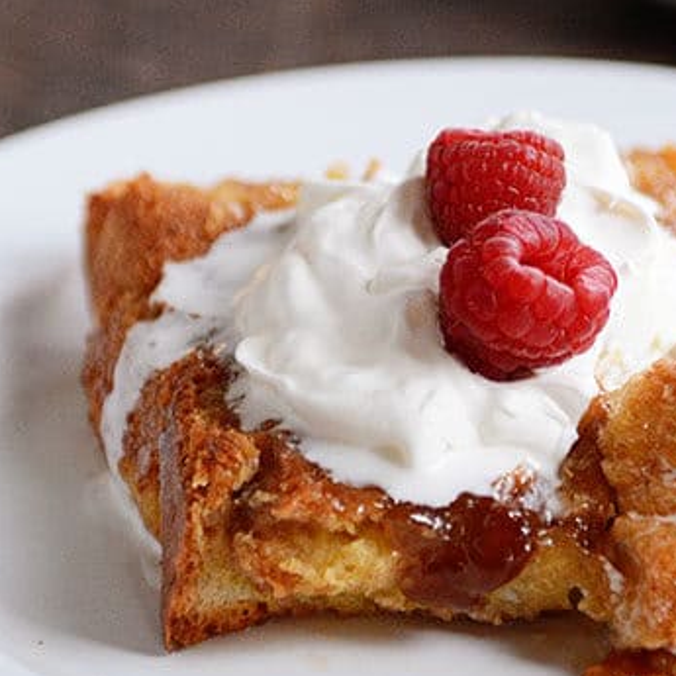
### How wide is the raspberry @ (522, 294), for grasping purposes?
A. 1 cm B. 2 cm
B

